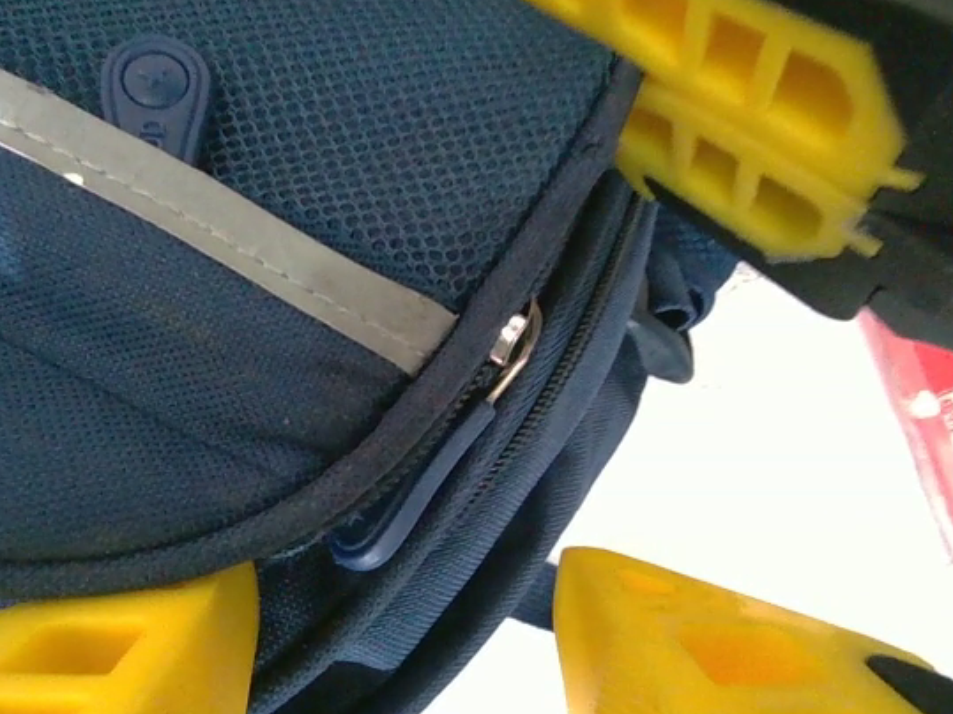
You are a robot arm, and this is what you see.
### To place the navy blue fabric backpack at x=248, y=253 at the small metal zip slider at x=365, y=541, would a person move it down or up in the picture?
Down

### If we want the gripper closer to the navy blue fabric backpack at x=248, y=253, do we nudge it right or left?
Left

